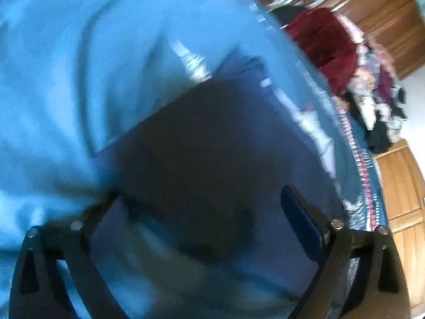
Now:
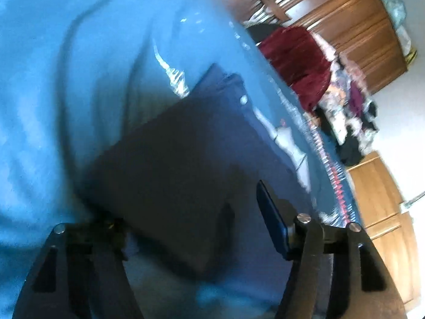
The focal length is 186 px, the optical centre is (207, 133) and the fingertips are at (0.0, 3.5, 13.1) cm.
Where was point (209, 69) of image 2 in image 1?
[232, 52]
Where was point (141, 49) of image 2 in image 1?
[157, 39]
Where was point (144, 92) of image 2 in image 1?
[160, 79]
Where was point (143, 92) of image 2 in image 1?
[160, 79]
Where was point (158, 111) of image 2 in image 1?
[177, 95]
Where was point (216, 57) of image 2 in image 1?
[238, 41]
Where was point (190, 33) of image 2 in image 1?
[211, 19]
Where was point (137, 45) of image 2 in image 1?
[153, 35]
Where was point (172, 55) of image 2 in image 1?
[191, 42]
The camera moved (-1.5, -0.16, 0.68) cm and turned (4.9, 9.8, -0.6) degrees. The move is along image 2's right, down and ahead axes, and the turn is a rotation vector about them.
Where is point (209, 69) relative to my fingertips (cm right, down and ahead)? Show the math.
Same point in image 1: (232, 52)
Lens distortion: small
Without the rotation = (232, 52) rotated by (-4.9, -9.8, 0.6) degrees = (200, 71)
Shift in x = 200 - 209 = -9 px, too small to triangulate
Depth ≈ 26.9 cm
Right of the camera ≈ 0.3 cm
Down from the camera ≈ -9.6 cm
Offset = (right, down, depth) - fingertips = (0.3, -9.6, 26.9) - (0.0, 3.5, 13.1) = (0.3, -13.1, 13.8) cm
Would the fingertips close on that exact spot? no
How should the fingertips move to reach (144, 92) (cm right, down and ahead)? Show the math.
Same point in image 1: (160, 79)
Lens distortion: too large to triangulate
Depth ≈ 14.6 cm
Right of the camera ≈ -5.3 cm
Down from the camera ≈ -3.4 cm
Offset = (right, down, depth) - fingertips = (-5.3, -3.4, 14.6) - (0.0, 3.5, 13.1) = (-5.3, -6.9, 1.5) cm
Would the fingertips close on that exact spot? no
